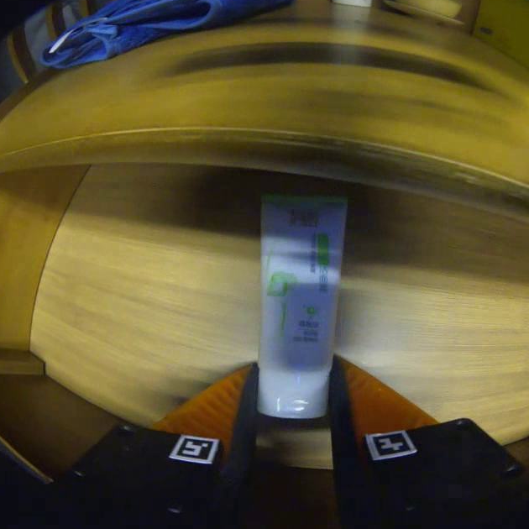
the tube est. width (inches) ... 1.4
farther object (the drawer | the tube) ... drawer
